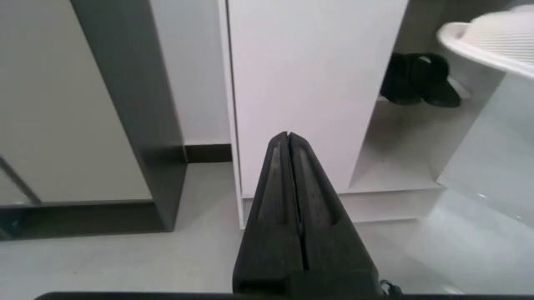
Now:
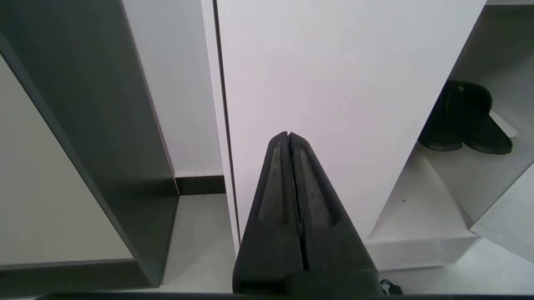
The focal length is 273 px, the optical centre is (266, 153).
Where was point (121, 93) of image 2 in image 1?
[144, 62]
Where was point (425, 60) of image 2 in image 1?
[378, 22]
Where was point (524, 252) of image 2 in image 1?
[478, 196]
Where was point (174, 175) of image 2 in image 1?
[184, 143]
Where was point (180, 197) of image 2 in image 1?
[188, 164]
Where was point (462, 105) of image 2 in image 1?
[425, 72]
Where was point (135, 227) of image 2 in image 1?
[154, 174]
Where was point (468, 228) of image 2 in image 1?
[434, 180]
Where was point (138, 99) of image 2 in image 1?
[156, 70]
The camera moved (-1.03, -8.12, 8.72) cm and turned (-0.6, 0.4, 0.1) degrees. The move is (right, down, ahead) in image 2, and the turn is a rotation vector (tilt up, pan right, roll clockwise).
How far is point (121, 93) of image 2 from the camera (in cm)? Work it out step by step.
Same point in image 1: (144, 62)
Lens distortion: small
Without the rotation = (144, 62) rotated by (0.6, -0.4, -0.1) degrees = (141, 59)
Shift in y = 59 − 93 = -34 px
Pixels from centre = 59 − 153 = -94 px
Depth = (focal length × move down − pixels from centre × move ahead) ÷ shift = (273 × (-8.12) − (-94) × 8.72) ÷ (-34) = (-2216.76 − (-819.68)) ÷ (-34) = -1397.08 ÷ (-34) = 41.1 cm
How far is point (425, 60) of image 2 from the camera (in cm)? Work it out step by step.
Same point in image 1: (378, 22)
Lens distortion: small
Without the rotation = (378, 22) rotated by (0.6, -0.4, -0.1) degrees = (376, 19)
Shift in x = 376 − 425 = -49 px
Pixels from centre = 376 − 266 = 110 px
Depth = (focal length × move right − pixels from centre × move ahead) ÷ shift = (273 × (-1.03) − 110 × 8.72) ÷ (-49) = (-281.19 − 959.2) ÷ (-49) = -1240.39 ÷ (-49) = 25.3 cm
